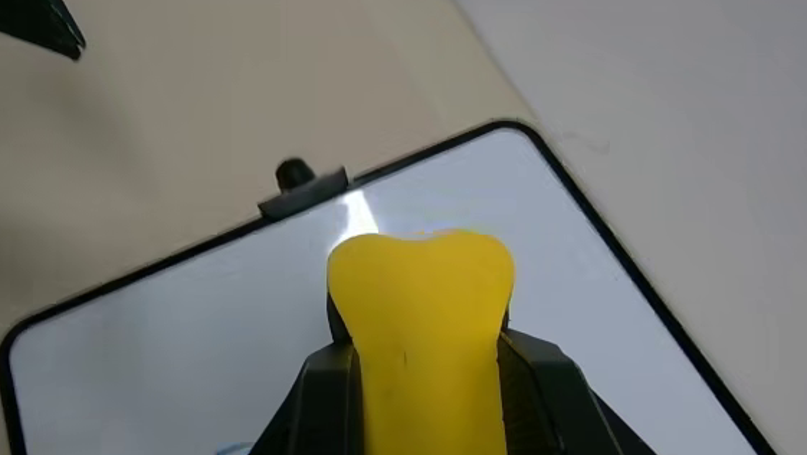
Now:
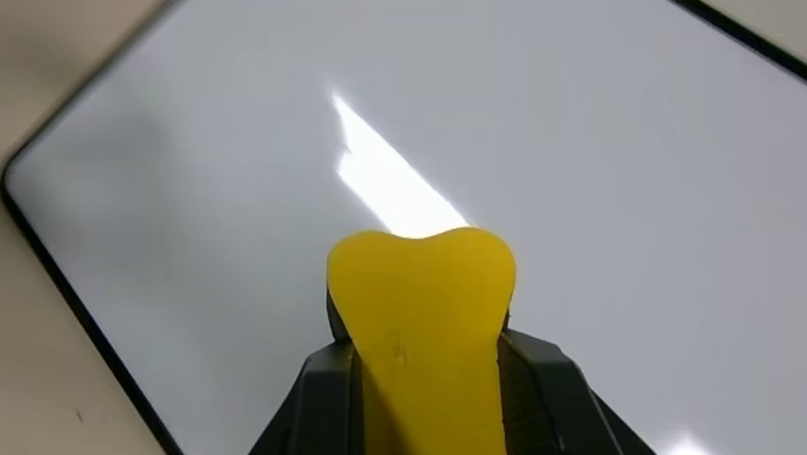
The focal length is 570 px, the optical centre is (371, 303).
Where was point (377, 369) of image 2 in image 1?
moved
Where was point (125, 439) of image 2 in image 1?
out of view
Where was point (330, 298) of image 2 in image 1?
on the gripper
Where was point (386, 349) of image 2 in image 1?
moved
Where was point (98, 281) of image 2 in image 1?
out of view
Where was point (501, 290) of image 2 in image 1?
moved
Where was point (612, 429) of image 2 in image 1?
on the gripper
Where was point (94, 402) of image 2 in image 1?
out of view
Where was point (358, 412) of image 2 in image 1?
on the gripper
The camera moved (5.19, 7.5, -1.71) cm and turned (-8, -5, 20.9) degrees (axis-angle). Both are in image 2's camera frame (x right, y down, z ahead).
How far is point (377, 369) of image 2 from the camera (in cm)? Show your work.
In image 1: it moved, so can't triangulate
Depth ≈ 9.3 cm
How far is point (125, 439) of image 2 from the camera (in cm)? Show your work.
In image 1: out of view, so can't triangulate
Depth ≈ 17.6 cm
